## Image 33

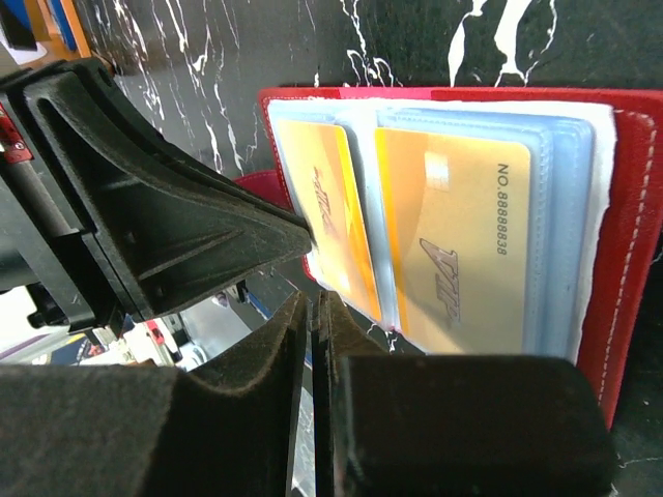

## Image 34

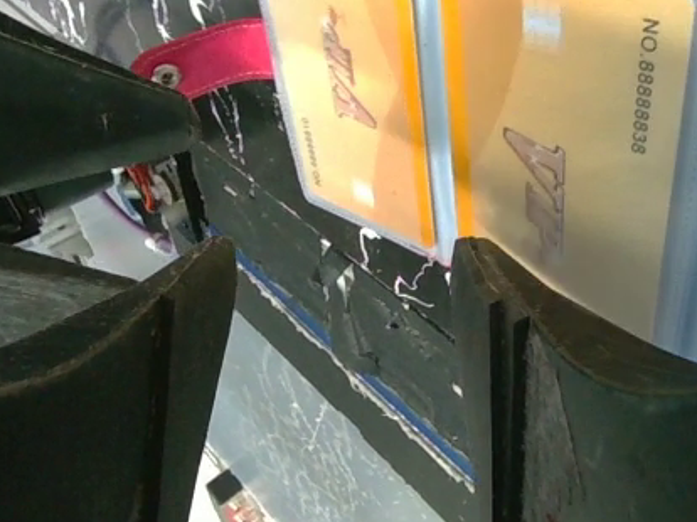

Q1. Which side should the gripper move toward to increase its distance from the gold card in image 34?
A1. Left.

